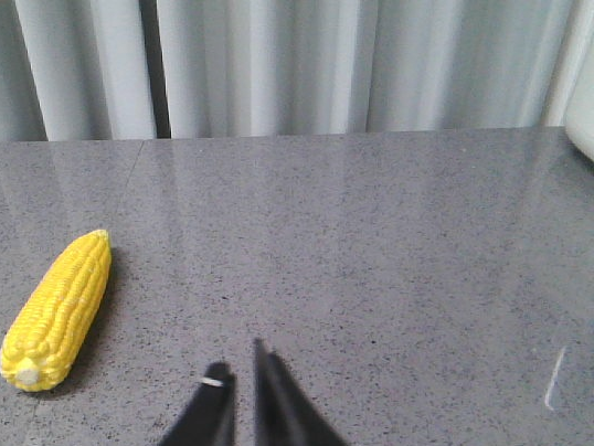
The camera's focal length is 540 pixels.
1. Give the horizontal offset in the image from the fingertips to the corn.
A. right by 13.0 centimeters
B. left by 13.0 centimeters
B
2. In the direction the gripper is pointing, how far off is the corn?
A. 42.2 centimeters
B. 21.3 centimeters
B
